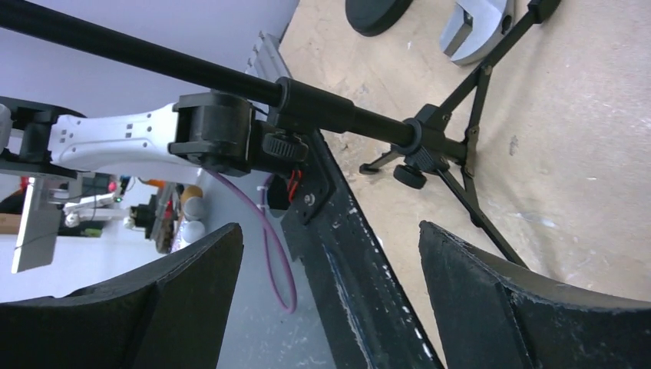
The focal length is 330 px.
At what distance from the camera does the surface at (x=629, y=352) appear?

51 millimetres or so.

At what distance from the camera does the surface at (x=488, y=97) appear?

239 millimetres or so.

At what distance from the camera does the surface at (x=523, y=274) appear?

88 millimetres or so.

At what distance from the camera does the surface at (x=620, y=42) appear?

179 millimetres or so.

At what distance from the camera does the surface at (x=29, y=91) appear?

563 millimetres or so.

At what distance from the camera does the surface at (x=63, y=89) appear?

580 millimetres or so.

